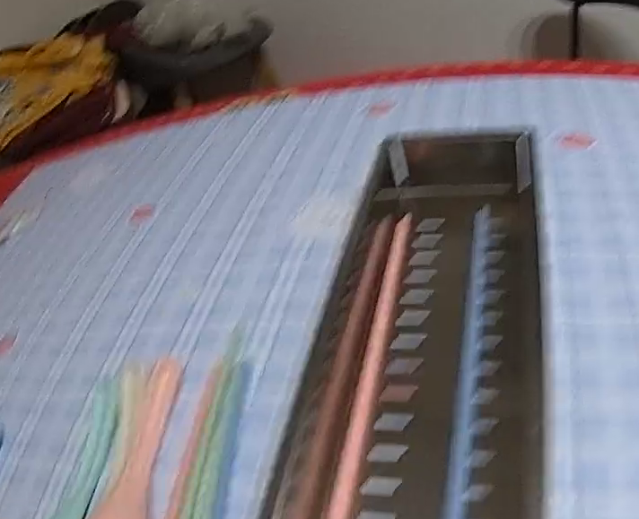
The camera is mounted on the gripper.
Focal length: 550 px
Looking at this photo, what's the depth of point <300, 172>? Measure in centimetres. 43.6 centimetres
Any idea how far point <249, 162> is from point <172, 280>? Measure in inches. 5.8 inches
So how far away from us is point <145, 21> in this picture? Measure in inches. 43.1 inches
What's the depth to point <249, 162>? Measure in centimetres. 47.8 centimetres
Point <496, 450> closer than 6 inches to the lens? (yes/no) no
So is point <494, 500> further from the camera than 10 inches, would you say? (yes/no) no
